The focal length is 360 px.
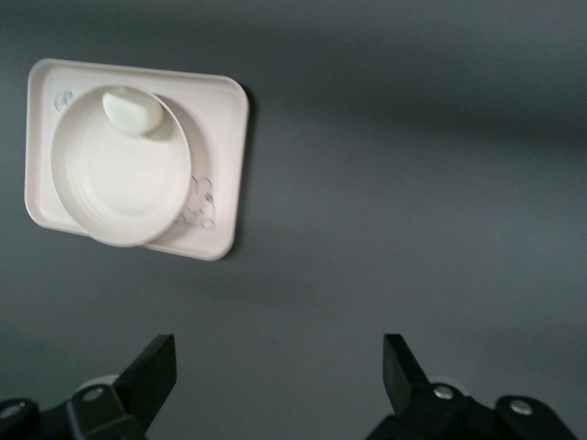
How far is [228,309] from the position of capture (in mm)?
457

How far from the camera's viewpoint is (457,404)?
99 millimetres

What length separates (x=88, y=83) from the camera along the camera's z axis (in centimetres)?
45.8

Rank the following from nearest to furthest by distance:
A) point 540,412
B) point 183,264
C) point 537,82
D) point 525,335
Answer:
1. point 540,412
2. point 537,82
3. point 525,335
4. point 183,264

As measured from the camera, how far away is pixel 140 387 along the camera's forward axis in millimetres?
120

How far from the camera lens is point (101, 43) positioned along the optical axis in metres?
0.45

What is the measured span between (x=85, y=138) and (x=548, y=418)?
528 millimetres

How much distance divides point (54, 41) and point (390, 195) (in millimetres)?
474

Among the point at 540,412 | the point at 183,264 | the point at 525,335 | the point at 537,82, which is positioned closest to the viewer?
the point at 540,412

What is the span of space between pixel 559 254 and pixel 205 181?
0.41 metres

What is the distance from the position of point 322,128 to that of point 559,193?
26.2 cm

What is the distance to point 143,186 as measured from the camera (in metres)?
0.46

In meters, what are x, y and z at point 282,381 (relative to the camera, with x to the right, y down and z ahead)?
(-0.017, 0.207, 0.455)

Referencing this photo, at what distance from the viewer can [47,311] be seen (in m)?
0.51

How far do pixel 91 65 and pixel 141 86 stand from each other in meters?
0.07

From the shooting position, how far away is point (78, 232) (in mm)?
486

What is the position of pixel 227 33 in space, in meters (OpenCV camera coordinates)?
(-0.080, -0.222, 0.416)

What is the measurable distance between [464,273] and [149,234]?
15.14 inches

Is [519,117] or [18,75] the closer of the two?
[519,117]

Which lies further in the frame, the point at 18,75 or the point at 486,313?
the point at 18,75

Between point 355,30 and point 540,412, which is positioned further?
point 355,30

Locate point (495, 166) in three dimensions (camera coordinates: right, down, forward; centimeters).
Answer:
(21.4, -5.9, 37.8)

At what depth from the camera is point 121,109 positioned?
404 millimetres
